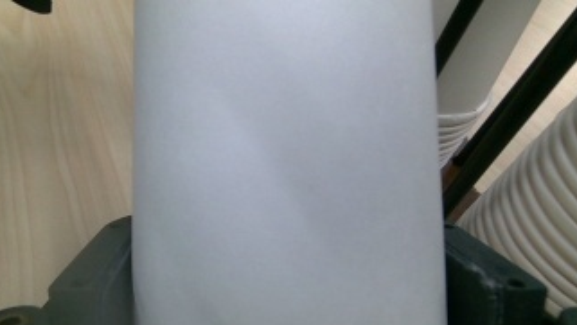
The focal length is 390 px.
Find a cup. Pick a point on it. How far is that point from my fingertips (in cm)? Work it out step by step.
Where the fingertips would meet: at (273, 237), depth ≈ 11.2 cm
Cup: at (284, 216), depth ≈ 6.1 cm
Forward = object depth − fingertip depth = 6.1 − 11.2 = -5.1 cm
Right of the fingertips ≈ -0.2 cm
Down from the fingertips ≈ -0.6 cm
Total distance = √(forward² + right² + down²) = √((-5.1)² + (-0.2)² + (-0.6)²) = 5.1 cm
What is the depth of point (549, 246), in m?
0.115
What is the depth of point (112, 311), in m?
0.070
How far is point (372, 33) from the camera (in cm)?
6.1
